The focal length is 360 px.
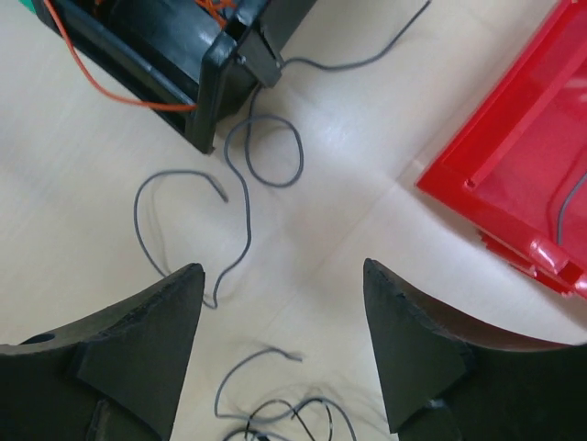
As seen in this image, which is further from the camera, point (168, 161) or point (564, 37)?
point (168, 161)

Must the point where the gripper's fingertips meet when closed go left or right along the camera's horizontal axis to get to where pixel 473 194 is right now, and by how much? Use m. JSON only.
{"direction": "right", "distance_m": 0.083}

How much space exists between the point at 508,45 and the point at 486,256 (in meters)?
0.11

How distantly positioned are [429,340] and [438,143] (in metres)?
0.15

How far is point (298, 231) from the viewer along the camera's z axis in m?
0.22

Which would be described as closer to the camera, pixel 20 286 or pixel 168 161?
pixel 168 161

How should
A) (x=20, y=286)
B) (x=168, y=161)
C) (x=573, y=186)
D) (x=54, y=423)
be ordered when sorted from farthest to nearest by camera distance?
(x=20, y=286)
(x=168, y=161)
(x=573, y=186)
(x=54, y=423)

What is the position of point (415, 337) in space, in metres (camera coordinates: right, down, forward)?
(0.028, 0.027, 0.084)

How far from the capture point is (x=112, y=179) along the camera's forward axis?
0.24 m

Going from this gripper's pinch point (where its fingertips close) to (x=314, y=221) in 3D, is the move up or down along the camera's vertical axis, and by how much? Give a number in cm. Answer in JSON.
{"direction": "up", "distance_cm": 2.0}

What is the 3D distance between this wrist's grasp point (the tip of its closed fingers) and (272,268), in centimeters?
7.8

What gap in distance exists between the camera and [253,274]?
22.8 centimetres

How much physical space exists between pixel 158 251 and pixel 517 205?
21.7 cm

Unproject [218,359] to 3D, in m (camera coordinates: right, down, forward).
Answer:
(-0.051, 0.091, 0.240)

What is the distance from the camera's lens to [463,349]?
61mm

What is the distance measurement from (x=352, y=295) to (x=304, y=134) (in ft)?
0.33

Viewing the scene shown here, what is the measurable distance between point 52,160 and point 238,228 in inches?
5.39

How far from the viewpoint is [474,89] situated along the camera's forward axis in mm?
194

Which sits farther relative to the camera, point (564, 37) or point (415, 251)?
point (415, 251)

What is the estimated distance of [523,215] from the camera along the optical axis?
0.20m

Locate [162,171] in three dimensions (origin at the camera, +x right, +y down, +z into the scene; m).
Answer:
(-0.084, -0.033, 0.230)

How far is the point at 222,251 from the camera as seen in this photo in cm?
23.0

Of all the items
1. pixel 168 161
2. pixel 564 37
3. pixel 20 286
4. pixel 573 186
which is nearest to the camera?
pixel 564 37

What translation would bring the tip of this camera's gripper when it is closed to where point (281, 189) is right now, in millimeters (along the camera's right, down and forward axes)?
(-3, -39, 69)

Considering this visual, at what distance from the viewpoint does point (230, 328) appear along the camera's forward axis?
0.24 m

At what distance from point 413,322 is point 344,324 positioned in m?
0.14

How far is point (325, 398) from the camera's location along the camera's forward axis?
231mm
